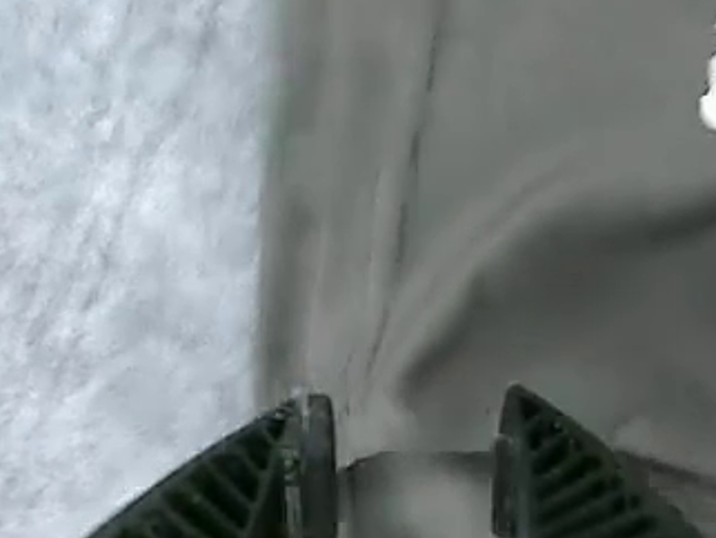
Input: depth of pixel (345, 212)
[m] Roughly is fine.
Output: roughly 0.20 m
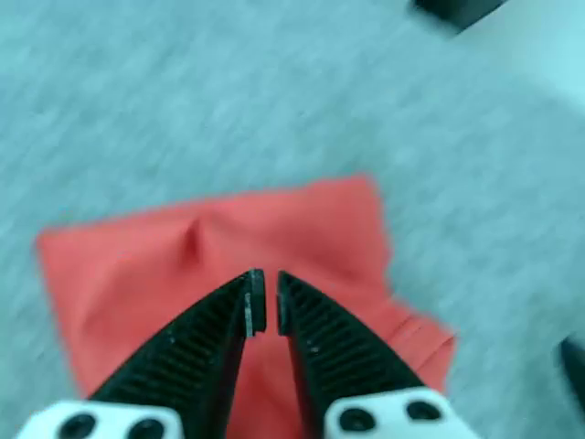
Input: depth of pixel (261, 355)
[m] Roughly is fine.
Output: roughly 0.20 m
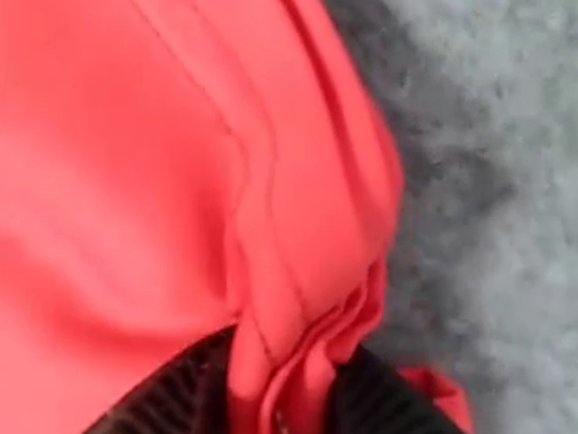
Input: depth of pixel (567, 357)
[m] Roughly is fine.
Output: roughly 0.12 m
